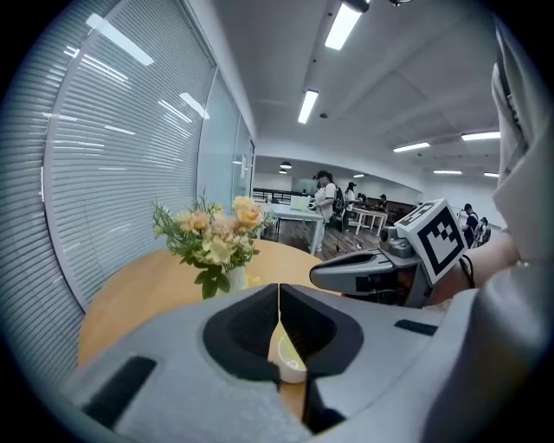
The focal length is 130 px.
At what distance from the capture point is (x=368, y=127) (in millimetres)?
3100

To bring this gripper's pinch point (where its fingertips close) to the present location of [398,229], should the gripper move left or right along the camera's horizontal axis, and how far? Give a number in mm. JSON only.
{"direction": "right", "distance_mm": 165}

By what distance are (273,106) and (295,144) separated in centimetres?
133.7

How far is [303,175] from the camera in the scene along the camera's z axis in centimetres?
488.4

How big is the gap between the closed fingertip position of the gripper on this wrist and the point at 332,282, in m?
0.068

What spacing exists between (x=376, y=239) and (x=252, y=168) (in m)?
4.342

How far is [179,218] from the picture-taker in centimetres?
19.4

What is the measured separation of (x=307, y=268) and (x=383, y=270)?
1.802ft

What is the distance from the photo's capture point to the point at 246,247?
7.57 inches

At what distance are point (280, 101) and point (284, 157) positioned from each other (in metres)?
1.678

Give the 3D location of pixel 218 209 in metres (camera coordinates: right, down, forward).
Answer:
(-0.122, -0.024, 0.260)

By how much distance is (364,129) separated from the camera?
323.9 cm

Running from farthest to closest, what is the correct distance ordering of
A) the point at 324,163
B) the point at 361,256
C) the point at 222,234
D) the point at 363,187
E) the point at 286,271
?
the point at 363,187
the point at 324,163
the point at 286,271
the point at 222,234
the point at 361,256

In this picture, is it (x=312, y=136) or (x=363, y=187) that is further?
(x=363, y=187)

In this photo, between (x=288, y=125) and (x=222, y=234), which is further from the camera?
(x=288, y=125)

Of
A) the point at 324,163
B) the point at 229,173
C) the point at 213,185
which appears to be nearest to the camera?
the point at 213,185

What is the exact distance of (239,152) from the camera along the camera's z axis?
2277mm

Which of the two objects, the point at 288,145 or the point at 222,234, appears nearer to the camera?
the point at 222,234

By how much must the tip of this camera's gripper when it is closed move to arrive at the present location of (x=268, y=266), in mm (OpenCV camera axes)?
(-49, 174, 526)

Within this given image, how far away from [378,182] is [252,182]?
17.623 feet

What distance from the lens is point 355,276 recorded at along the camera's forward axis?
125mm

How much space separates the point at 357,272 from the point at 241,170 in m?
2.933

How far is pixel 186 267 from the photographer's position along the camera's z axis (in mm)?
517

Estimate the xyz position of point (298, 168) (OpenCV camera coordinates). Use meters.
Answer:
(0.814, -2.033, 4.784)

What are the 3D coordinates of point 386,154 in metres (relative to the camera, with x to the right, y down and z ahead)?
(4.080, -2.490, 3.717)

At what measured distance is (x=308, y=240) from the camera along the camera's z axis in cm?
292.7

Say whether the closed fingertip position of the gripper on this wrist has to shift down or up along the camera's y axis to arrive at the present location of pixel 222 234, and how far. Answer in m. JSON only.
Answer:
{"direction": "up", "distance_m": 0.030}
